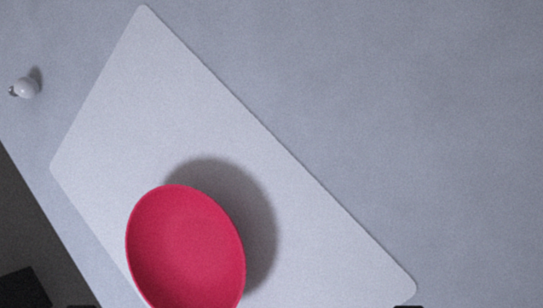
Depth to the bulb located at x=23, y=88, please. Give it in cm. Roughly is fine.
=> roughly 42 centimeters
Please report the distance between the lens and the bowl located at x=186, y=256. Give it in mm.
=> roughly 363 millimeters
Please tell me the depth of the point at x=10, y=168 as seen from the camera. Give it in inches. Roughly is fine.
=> roughly 76 inches
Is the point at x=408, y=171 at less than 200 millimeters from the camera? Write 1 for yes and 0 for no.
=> 0
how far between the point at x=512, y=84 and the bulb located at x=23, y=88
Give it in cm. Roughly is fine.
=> roughly 50 centimeters
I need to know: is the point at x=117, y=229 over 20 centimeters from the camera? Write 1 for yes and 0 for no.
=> 1
